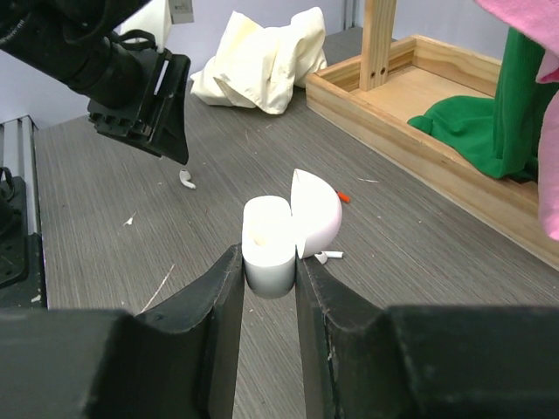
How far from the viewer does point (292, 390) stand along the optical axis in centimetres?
26.2

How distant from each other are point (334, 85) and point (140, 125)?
0.283 meters

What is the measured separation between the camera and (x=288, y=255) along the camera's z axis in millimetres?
126

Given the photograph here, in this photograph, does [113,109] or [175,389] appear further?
[113,109]

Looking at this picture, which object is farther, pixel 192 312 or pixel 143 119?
pixel 143 119

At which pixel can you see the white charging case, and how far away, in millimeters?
(266, 236), 136 millimeters

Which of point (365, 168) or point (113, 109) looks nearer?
point (113, 109)

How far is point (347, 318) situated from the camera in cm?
7.3

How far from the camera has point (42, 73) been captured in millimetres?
590

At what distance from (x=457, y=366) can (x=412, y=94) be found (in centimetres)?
57.7

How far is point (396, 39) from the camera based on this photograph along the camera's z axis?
73.2 centimetres

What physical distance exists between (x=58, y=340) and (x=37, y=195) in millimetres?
533

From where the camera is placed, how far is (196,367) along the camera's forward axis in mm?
60

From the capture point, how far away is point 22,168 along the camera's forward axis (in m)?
0.503

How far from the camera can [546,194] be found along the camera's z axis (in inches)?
9.57

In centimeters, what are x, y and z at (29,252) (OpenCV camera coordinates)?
(-28.0, 4.5, 38.7)

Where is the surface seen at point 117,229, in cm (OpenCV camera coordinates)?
(-18.5, 1.9, 40.2)

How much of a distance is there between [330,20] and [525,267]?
0.704 m
